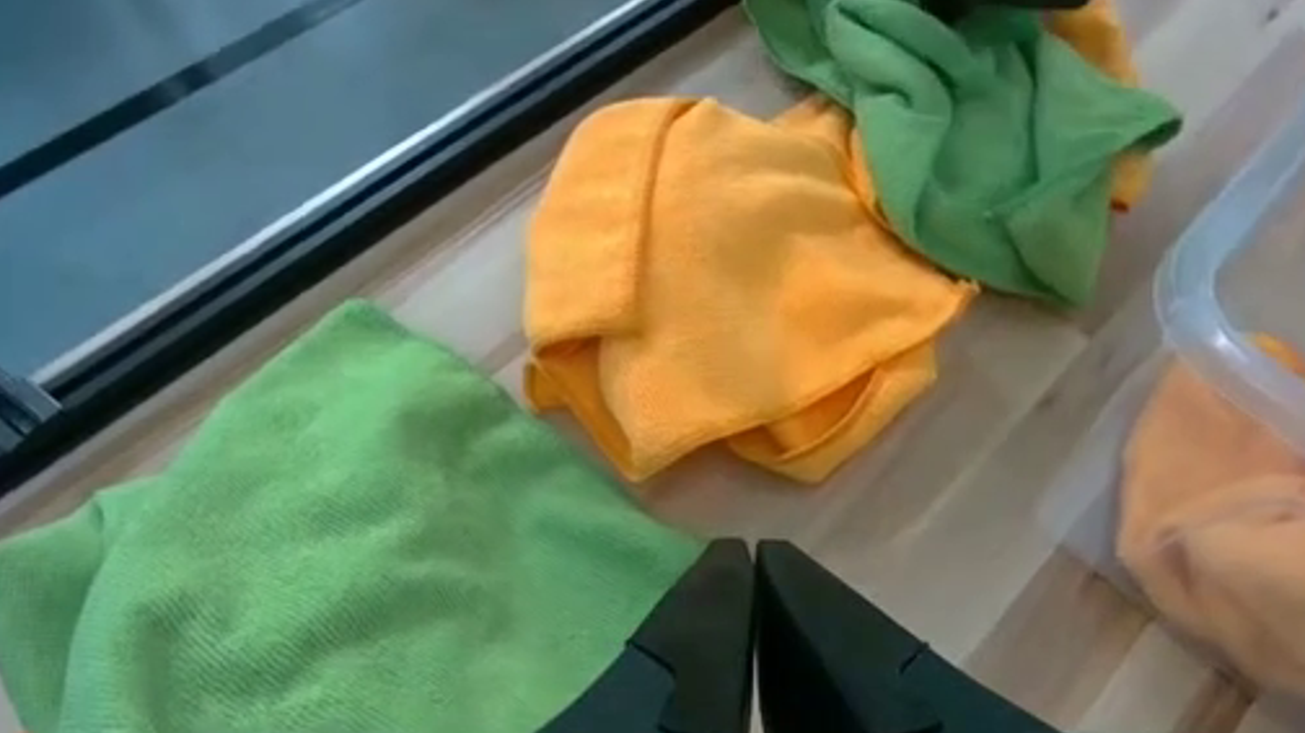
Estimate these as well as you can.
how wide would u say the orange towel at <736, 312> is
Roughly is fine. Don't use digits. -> one hundred ninety-one millimetres
